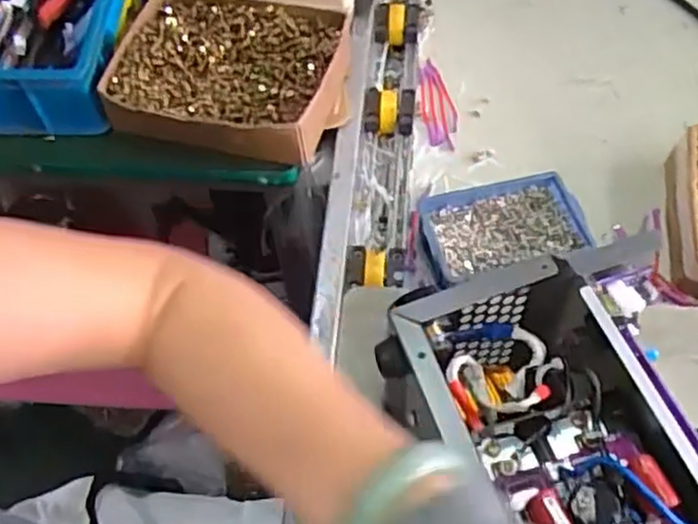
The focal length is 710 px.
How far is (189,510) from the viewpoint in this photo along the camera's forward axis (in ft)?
2.002

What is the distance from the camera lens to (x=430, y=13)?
0.916 metres

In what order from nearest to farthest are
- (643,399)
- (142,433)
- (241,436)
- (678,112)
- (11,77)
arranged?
(241,436), (643,399), (11,77), (678,112), (142,433)

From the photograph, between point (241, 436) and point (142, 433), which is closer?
point (241, 436)

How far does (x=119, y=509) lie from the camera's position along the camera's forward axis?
0.550 metres

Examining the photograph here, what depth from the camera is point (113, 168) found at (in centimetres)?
71.1

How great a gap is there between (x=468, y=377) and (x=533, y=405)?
4.8cm

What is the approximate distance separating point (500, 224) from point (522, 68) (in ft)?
0.863

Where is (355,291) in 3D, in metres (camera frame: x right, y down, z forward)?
(0.005, 0.025, 0.599)

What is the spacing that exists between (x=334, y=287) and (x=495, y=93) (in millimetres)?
375

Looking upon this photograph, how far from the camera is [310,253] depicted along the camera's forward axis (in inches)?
29.05

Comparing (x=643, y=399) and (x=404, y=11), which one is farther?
(x=404, y=11)

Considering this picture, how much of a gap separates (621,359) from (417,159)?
0.417 m

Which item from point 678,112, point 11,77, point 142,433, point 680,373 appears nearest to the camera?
point 680,373

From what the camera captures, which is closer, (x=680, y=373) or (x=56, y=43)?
(x=680, y=373)

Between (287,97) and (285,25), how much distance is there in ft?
0.296

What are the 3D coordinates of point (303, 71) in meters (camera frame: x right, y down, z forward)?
(-0.045, -0.189, 0.701)

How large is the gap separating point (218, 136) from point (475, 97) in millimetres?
334

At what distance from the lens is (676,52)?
0.832m

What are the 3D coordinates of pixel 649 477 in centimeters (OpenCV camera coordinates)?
(15.2, 11.0, 36.5)

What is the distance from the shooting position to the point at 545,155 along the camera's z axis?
0.800 m

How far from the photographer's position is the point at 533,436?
1.326 ft

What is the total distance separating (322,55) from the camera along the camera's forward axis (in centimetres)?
70.0
